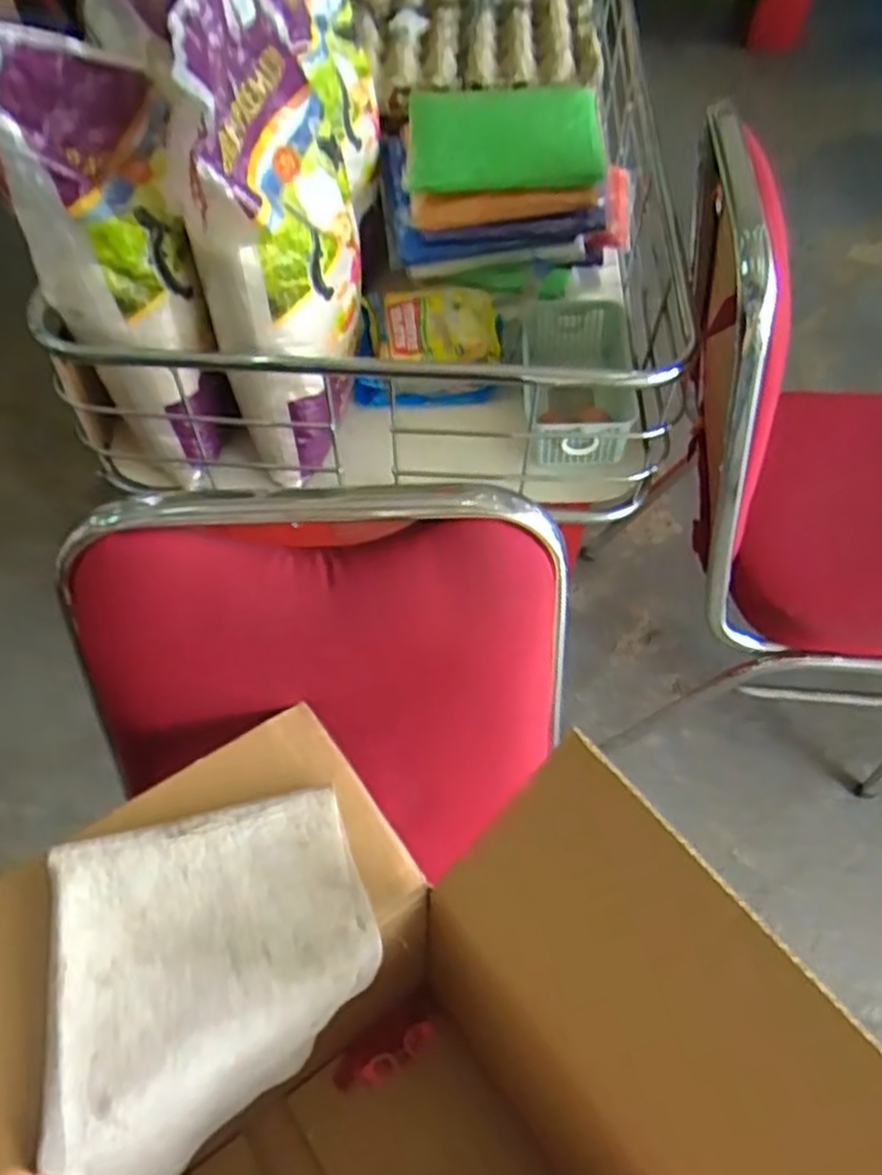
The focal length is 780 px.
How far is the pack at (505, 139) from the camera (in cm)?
89.2
